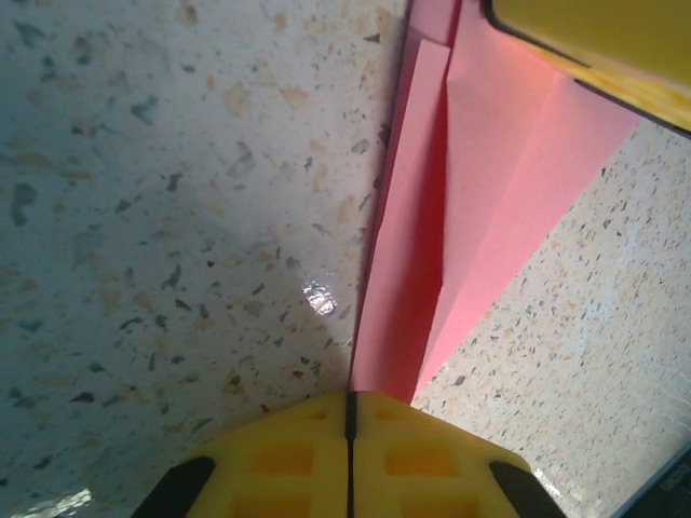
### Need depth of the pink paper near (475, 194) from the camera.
0.092 m.

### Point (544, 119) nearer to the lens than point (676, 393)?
Yes.

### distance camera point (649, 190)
0.143 m.

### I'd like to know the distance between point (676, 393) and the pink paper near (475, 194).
0.283 m.

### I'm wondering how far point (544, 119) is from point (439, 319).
0.053 m.

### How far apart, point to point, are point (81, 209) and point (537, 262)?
0.110 m.

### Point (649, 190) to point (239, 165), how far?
0.146 m.

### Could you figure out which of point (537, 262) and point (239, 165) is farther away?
Point (537, 262).

